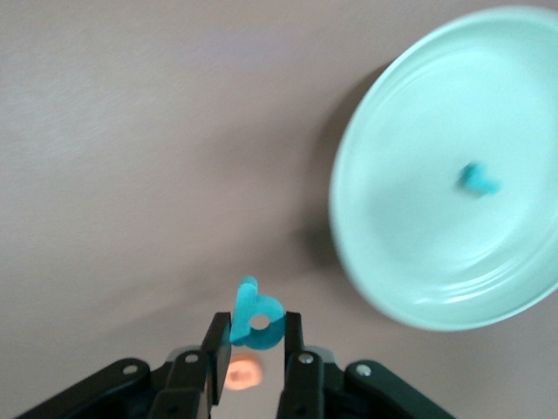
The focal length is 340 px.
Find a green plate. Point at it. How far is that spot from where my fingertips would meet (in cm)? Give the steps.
Where the fingertips would meet: pixel (258, 333), depth ≈ 16.4 cm
Green plate: pixel (448, 253), depth ≈ 24.2 cm
Ahead = object depth - fingertip depth = 24.2 - 16.4 = 7.8 cm
Right of the fingertips ≈ 13.2 cm
Down from the fingertips ≈ -2.9 cm
Distance = √(ahead² + right² + down²) = √(7.8² + 13.2² + (-2.9)²) = 15.6 cm
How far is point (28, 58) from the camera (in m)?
0.182
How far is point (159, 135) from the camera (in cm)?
20.1
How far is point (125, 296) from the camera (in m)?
0.225
